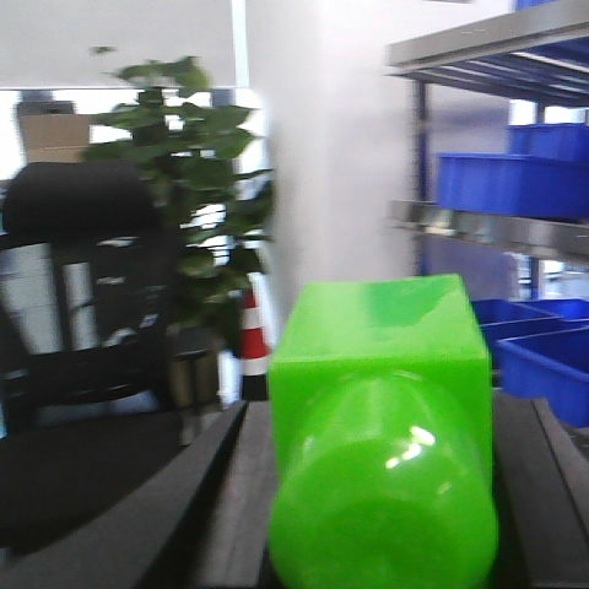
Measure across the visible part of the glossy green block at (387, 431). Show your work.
Real size ≈ 3.0 cm
Edge pixels: (274, 431), (492, 431)
Size in the image = 492 − 274 = 218 px
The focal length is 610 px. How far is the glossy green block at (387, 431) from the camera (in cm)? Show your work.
Depth = focal length × real size ÷ size in the image = 610 × 3.0 ÷ 218 = 8.4 cm
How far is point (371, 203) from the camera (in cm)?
237.5
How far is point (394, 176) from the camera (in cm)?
239.2
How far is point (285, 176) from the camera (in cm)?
262.0
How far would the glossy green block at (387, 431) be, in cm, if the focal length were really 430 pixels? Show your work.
Depth = focal length × real size ÷ size in the image = 430 × 3.0 ÷ 218 = 5.9 cm
